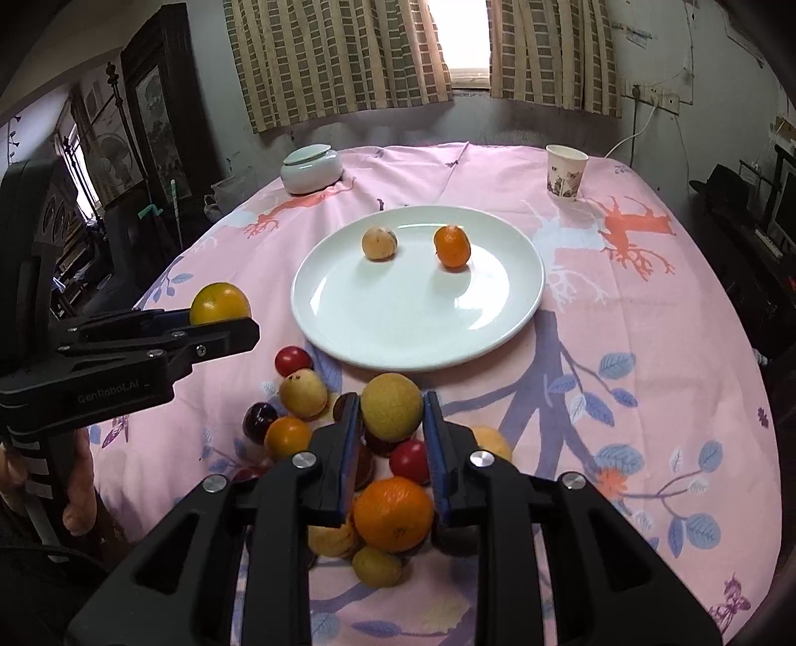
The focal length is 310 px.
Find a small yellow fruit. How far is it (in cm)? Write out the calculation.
Pixel: (392, 408)
Endpoints: (391, 373), (391, 442)
Span in pixels = 442 - 373 = 69 px
True span ≈ 2.6 cm
Distance from the camera = focal length · true span / span in pixels = 310 · 2.6 / 69 = 11.7 cm
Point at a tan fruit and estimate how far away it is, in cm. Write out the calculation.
Pixel: (379, 242)
Endpoints: (361, 244), (397, 244)
Span in pixels = 397 - 361 = 36 px
True span ≈ 4.2 cm
Distance from the camera = focal length · true span / span in pixels = 310 · 4.2 / 36 = 36.2 cm
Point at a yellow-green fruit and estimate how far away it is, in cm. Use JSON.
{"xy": [219, 303], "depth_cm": 14.8}
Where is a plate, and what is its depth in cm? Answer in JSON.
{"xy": [418, 328], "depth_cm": 27.8}
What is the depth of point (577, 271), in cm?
29.7
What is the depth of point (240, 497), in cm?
6.3
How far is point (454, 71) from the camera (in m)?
0.84
